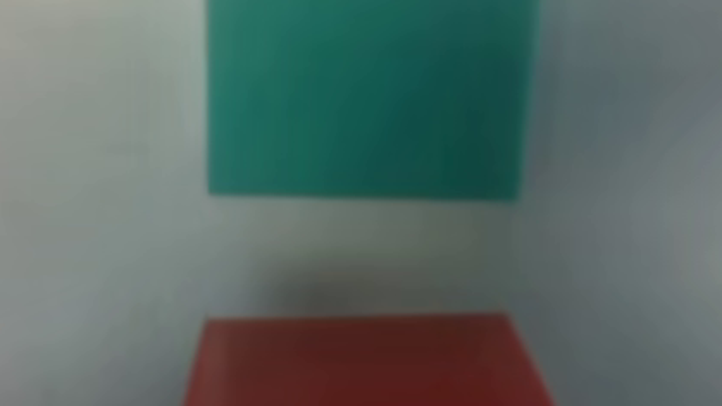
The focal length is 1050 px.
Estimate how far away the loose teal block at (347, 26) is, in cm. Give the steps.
True size ≈ 5.2 cm
Edge pixels: (206, 23), (537, 32)
Size in the image = √((537 - 206)² + (32 - 23)²) = 331 px
Distance = focal length · true size / size in the image = 1050 · 5.2 / 331 = 16.5 cm
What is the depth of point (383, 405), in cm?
11.9
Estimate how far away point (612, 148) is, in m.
0.17
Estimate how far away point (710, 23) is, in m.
0.17
